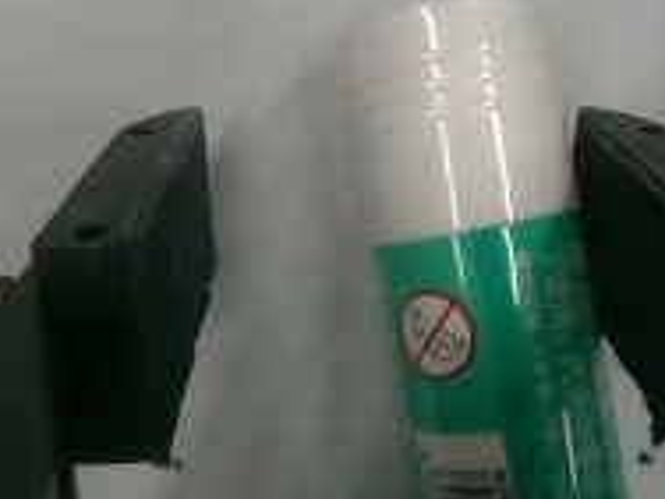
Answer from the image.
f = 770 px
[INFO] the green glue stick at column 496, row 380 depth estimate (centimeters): 8.3
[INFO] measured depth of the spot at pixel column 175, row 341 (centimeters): 8.0
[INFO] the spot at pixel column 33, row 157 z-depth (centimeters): 10.5
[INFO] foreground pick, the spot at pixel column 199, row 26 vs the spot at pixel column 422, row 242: spot at pixel column 422, row 242
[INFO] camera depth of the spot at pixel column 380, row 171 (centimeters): 8.9
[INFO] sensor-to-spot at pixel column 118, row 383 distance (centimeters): 7.2
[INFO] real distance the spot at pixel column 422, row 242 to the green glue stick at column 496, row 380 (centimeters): 1.7
